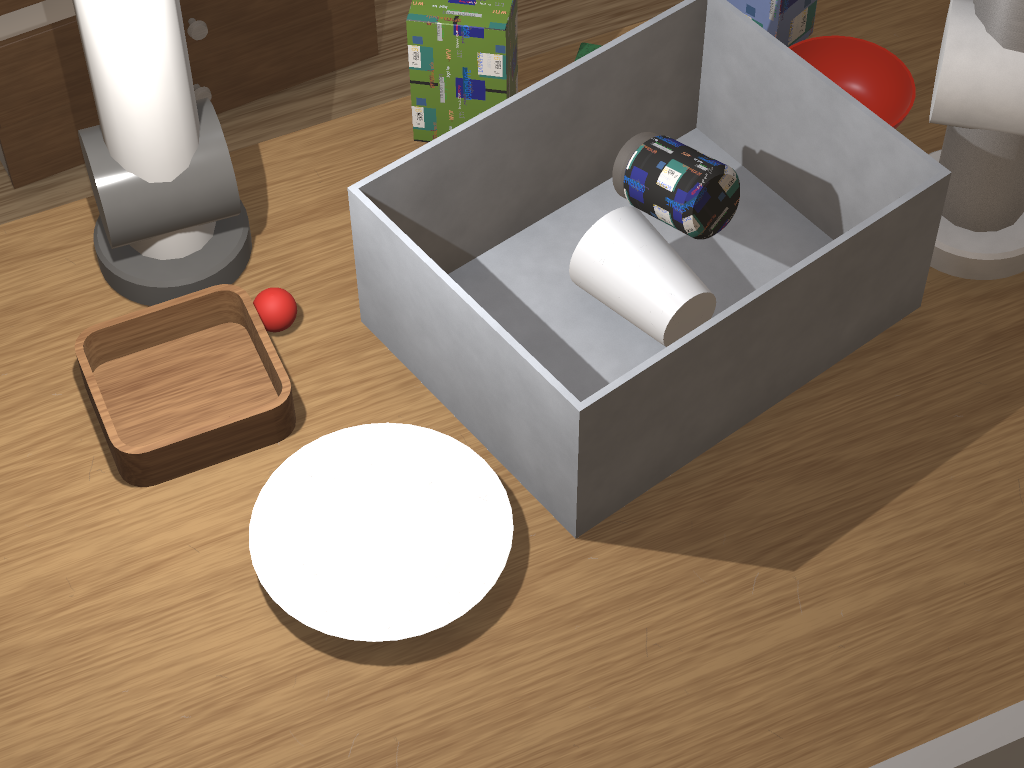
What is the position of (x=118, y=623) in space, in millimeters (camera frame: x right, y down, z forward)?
(-313, 190, 1595)

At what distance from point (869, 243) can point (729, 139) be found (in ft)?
0.951

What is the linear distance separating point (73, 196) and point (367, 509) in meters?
1.327

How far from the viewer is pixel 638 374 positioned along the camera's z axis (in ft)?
5.028

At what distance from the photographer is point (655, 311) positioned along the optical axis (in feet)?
5.609

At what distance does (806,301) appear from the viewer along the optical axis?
5.380 feet

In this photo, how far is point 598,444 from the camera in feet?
5.127

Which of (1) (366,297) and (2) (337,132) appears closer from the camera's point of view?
(1) (366,297)

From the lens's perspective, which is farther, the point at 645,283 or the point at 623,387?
the point at 645,283

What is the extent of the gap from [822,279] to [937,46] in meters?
0.485

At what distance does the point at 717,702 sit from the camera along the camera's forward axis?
1546 mm

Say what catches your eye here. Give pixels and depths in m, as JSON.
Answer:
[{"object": "jar", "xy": [676, 184], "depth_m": 1.700}, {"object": "cup", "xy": [640, 276], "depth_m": 1.718}]

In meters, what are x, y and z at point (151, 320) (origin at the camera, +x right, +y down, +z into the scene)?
(-0.313, -0.055, 1.744)

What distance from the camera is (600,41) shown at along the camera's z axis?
2017 mm

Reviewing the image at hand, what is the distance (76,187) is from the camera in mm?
2842

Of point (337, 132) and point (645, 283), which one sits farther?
point (337, 132)

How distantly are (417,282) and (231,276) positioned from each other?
0.243m

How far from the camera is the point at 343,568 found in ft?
5.318
